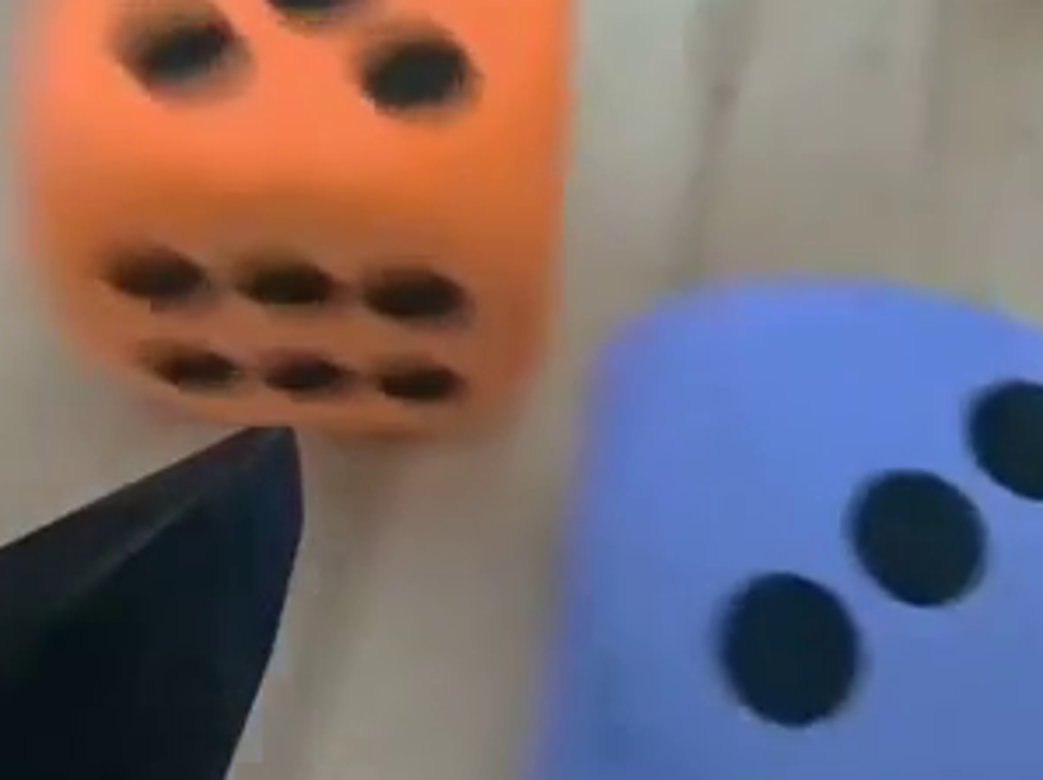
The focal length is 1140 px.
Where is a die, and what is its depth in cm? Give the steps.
Position in the image: (292, 85)
Edge pixels: (20, 104), (561, 144)
Span in pixels = sqrt((561 - 20)^2 + (144 - 104)^2) = 542 px
Physical span: about 7.6 cm
Depth = focal length * physical span / span in pixels = 1140 * 7.6 / 542 = 16.0 cm
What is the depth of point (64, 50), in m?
0.157
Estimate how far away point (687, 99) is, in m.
0.274
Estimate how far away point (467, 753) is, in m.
0.191
